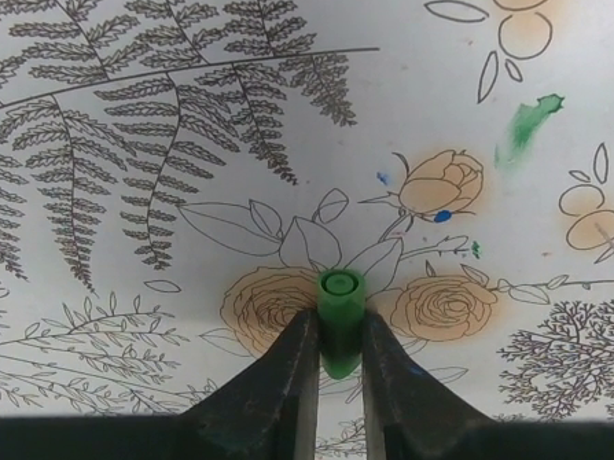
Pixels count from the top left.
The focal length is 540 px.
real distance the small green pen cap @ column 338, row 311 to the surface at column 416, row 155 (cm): 4.7
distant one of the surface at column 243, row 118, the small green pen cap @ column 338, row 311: small green pen cap @ column 338, row 311
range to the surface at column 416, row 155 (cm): 11.4
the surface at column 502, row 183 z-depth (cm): 11.6
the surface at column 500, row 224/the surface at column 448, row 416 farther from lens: surface at column 500, row 224
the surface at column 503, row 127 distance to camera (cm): 10.8
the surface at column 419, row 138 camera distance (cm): 11.1
